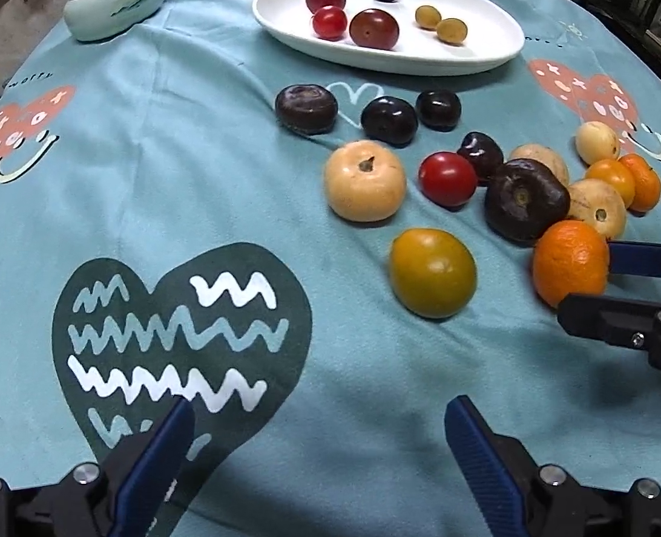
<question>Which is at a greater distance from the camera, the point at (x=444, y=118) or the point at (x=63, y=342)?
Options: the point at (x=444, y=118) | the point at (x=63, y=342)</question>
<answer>the point at (x=444, y=118)</answer>
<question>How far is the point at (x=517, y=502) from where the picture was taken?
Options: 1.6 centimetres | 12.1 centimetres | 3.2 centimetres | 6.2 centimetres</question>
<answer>6.2 centimetres</answer>
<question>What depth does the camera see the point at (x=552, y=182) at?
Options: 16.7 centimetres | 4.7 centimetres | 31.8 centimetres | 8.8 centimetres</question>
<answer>16.7 centimetres</answer>
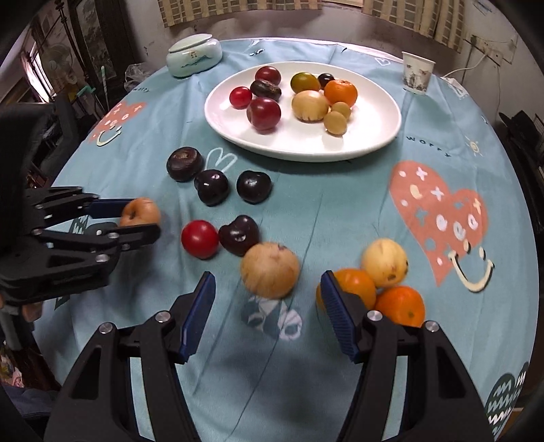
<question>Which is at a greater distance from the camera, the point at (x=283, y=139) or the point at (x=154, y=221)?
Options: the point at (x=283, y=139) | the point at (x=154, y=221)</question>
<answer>the point at (x=283, y=139)</answer>
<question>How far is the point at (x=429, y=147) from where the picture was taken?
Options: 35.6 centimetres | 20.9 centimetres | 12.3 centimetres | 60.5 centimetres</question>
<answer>20.9 centimetres</answer>
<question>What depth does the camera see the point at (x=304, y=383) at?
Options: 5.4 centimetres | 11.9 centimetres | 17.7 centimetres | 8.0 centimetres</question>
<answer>11.9 centimetres</answer>
